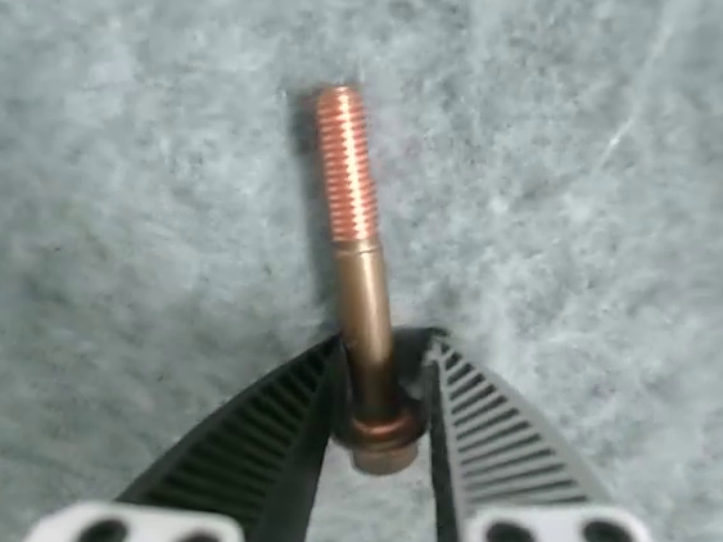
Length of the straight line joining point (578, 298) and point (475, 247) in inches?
0.8 in.

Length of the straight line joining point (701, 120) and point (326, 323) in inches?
2.8 in.

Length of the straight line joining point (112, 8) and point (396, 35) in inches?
1.8 in.

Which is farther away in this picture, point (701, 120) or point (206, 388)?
Point (206, 388).

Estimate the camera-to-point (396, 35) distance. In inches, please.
3.5 in.

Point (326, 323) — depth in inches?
4.2 in.

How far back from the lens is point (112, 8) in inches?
3.6 in.

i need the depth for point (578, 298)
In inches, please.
4.0 in.

